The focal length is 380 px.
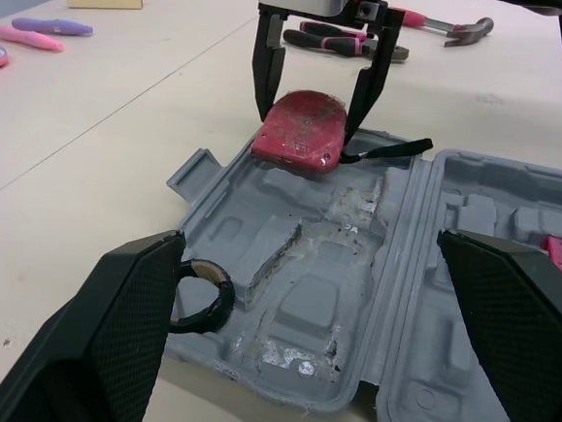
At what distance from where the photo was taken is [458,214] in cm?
22.5

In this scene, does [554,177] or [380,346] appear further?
[554,177]

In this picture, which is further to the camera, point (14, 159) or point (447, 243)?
point (14, 159)

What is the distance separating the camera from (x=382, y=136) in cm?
27.8

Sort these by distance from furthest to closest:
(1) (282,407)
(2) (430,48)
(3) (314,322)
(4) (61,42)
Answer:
(4) (61,42), (2) (430,48), (3) (314,322), (1) (282,407)

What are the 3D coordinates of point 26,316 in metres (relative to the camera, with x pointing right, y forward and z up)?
(-0.137, 0.205, -0.057)

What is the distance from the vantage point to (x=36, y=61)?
1.527ft

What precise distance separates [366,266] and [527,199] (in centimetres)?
12.7

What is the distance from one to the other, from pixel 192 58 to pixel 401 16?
0.993 ft

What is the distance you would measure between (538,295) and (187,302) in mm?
161

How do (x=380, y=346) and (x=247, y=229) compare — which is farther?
(x=247, y=229)

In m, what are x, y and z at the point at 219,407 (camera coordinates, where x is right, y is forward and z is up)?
(-0.027, 0.164, -0.085)

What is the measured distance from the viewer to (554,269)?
0.229 ft

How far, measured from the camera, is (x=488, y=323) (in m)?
0.08

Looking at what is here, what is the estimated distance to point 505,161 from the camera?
0.822 ft

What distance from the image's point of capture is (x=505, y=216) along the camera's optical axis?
23.1 centimetres

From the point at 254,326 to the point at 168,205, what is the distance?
119 millimetres

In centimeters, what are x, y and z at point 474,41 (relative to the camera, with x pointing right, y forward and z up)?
(23.5, 45.9, 20.7)

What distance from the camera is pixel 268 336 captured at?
18.2cm

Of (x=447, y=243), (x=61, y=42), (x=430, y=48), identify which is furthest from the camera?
(x=61, y=42)

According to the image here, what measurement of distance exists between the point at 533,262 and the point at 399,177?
0.19 meters

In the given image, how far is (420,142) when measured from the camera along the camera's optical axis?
0.26m

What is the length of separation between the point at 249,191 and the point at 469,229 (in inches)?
5.33
